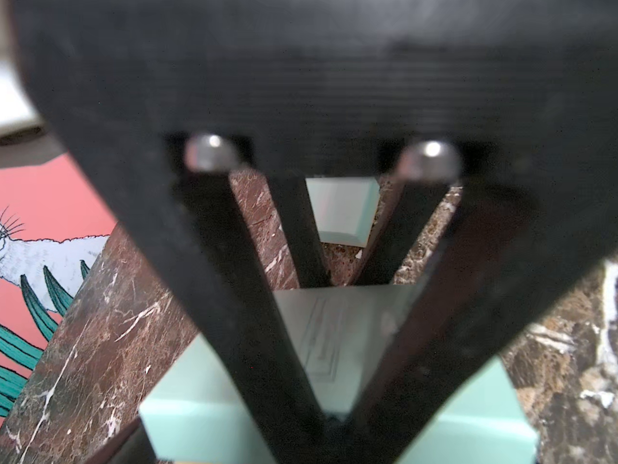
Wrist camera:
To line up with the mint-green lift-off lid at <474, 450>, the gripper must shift right.
